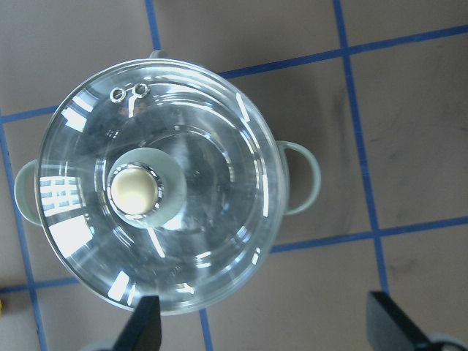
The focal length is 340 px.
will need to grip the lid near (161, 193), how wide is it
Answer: 244 millimeters.
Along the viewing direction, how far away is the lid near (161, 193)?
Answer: 272 millimeters.
